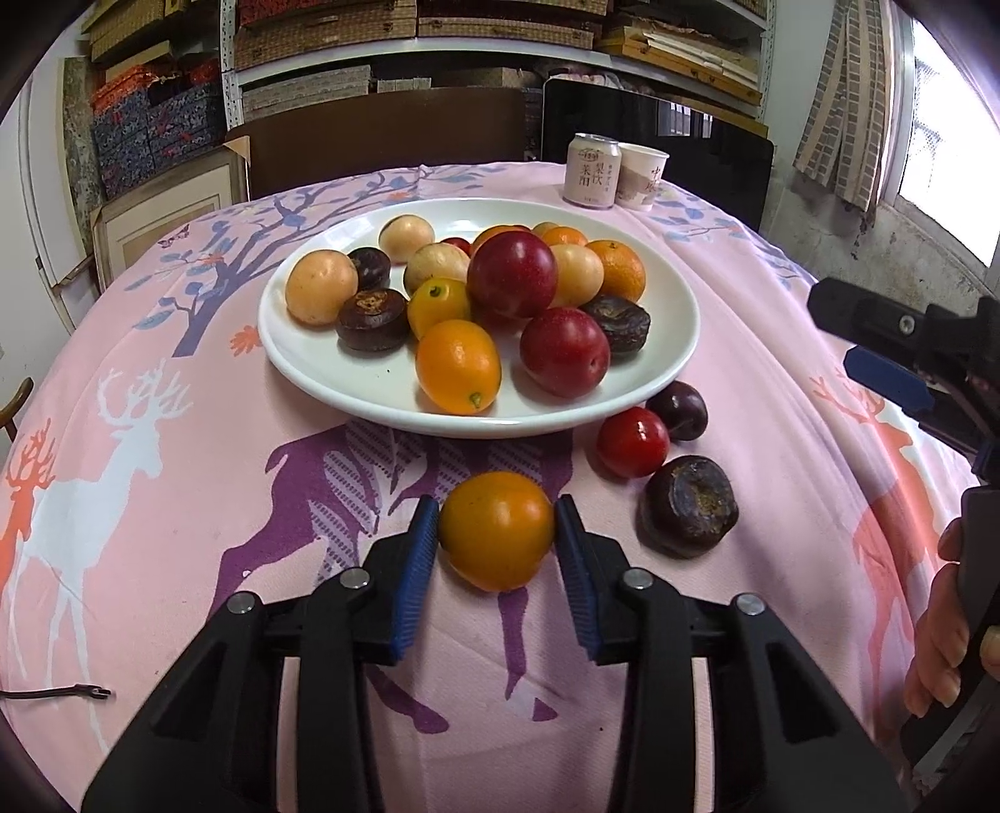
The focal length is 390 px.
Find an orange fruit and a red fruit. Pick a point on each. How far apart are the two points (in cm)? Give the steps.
Orange fruit: pixel (498, 520), depth ≈ 10.9 cm
Red fruit: pixel (564, 348), depth ≈ 15.2 cm
Difference across the image ≈ 6.3 cm
Depth difference = 15.2 - 10.9 = 4.3 cm
Distance = √(difference across the image² + depth difference²) = √(6.3² + 4.3²) = 7.6 cm
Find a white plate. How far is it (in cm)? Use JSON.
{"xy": [373, 388], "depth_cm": 17.3}
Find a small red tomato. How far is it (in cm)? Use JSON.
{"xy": [633, 441], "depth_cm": 14.4}
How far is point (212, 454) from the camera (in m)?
0.152
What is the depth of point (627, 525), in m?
0.143
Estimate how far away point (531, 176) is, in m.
0.485
